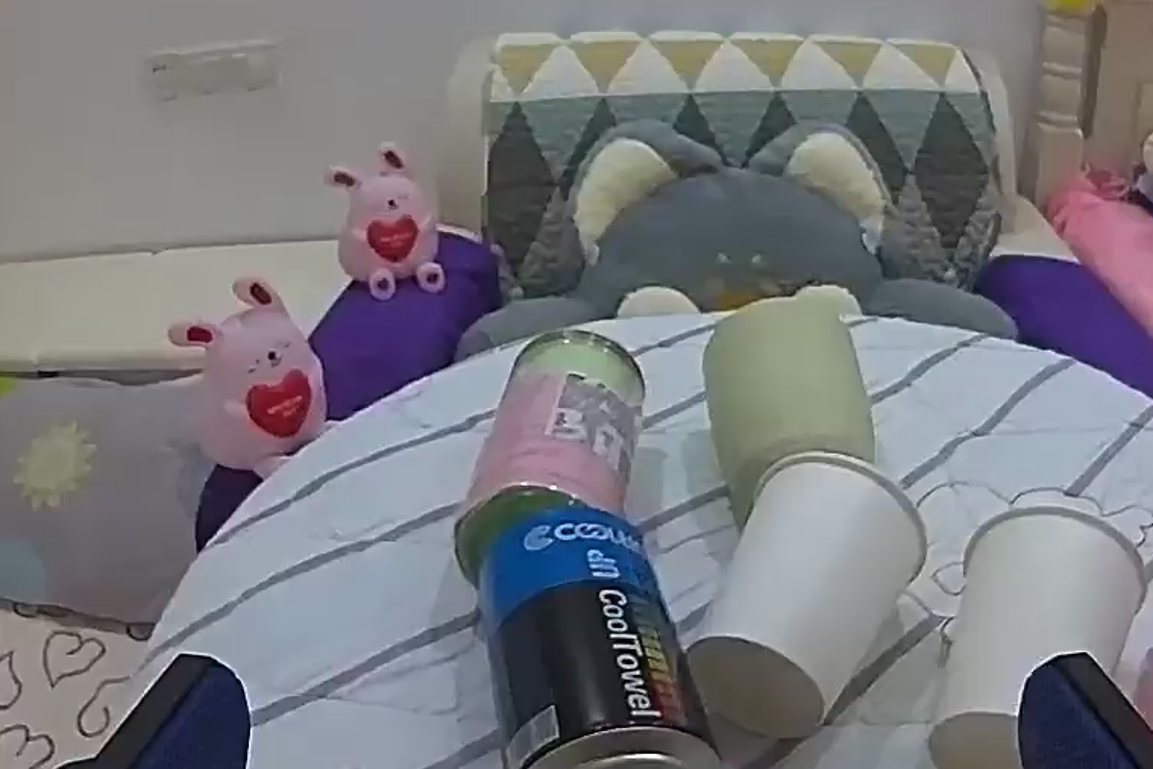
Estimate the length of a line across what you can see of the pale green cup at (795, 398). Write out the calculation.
Physical size ≈ 7.2 cm
Edge pixels: (710, 423), (863, 379)
Size in pixels = √((863 − 710)² + (423 − 379)²) = 159 px
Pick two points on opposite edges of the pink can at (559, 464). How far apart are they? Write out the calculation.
Physical size ≈ 6.1 cm
Edge pixels: (485, 440), (626, 486)
Size in pixels = √((626 − 485)² + (486 − 440)²) = 148 px
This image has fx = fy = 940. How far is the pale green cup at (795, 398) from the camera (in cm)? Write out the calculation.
Distance = focal length × physical size / size in pixels = 940 × 7.2 / 159 = 42.6 cm
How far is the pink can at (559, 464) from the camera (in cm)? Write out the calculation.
Distance = focal length × physical size / size in pixels = 940 × 6.1 / 148 = 38.7 cm
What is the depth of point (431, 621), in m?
0.361
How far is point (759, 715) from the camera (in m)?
0.305
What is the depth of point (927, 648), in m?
0.341
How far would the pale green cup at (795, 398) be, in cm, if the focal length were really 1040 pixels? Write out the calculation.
Distance = focal length × physical size / size in pixels = 1040 × 7.2 / 159 = 47.1 cm
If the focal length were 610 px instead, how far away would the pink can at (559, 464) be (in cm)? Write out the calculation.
Distance = focal length × physical size / size in pixels = 610 × 6.1 / 148 = 25.1 cm
